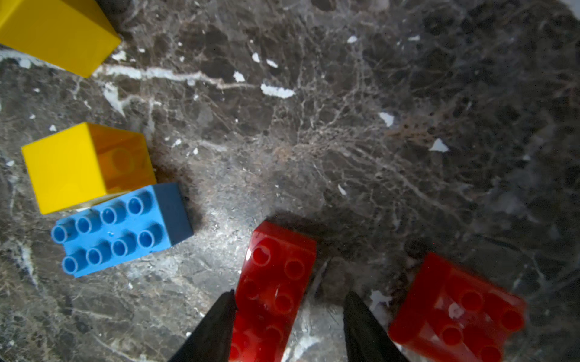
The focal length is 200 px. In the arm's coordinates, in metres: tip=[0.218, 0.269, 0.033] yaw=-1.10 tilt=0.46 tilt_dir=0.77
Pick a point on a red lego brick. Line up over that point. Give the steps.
Red lego brick: pixel (275, 282)
Spot straight below the gripper: (288, 301)
Gap right in the picture ≈ -0.006 m
Gap up in the picture ≈ 0.010 m
Picture right, in the arm's axes = (cos(yaw), sin(yaw)) = (cos(-1.10), sin(-1.10)) = (0.454, -0.891)
Picture up, in the arm's axes = (-sin(yaw), cos(yaw)) = (0.891, 0.454)
Move = gap right × picture right + gap up × picture up = -0.006 × (0.454, -0.891) + 0.010 × (0.891, 0.454) = (0.006, 0.010) m
Target = tip + move = (0.218, 0.269) + (0.006, 0.010) = (0.224, 0.279) m
Distance to move = √(0.006² + 0.010²) = 0.012 m
Lined up before moving (within 0.02 m)? 0.012 < 0.02, so yes
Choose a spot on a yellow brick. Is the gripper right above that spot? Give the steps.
Yellow brick: pixel (85, 166)
Spot straight below the gripper: (288, 301)
Gap right in the picture ≈ -0.091 m
Gap up in the picture ≈ 0.059 m
Picture right, in the arm's axes = (cos(yaw), sin(yaw)) = (cos(-1.10), sin(-1.10)) = (0.454, -0.891)
Picture up, in the arm's axes = (-sin(yaw), cos(yaw)) = (0.891, 0.454)
Move = gap right × picture right + gap up × picture up = -0.091 × (0.454, -0.891) + 0.059 × (0.891, 0.454) = (0.011, 0.108) m
Target = tip + move = (0.218, 0.269) + (0.011, 0.108) = (0.229, 0.377) m
Distance to move = √(0.011² + 0.108²) = 0.109 m
Lined up (within 0.02 m)? 0.109 ≥ 0.02, so no
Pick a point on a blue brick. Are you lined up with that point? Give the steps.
Blue brick: pixel (122, 228)
Spot straight below the gripper: (288, 301)
Gap right in the picture ≈ -0.088 m
Gap up in the picture ≈ 0.029 m
Picture right, in the arm's axes = (cos(yaw), sin(yaw)) = (cos(-1.10), sin(-1.10)) = (0.454, -0.891)
Picture up, in the arm's axes = (-sin(yaw), cos(yaw)) = (0.891, 0.454)
Move = gap right × picture right + gap up × picture up = -0.088 × (0.454, -0.891) + 0.029 × (0.891, 0.454) = (-0.014, 0.092) m
Target = tip + move = (0.218, 0.269) + (-0.014, 0.092) = (0.204, 0.361) m
Distance to move = √((-0.014)² + 0.092²) = 0.093 m
Lined up (within 0.02 m)? 0.093 ≥ 0.02, so no
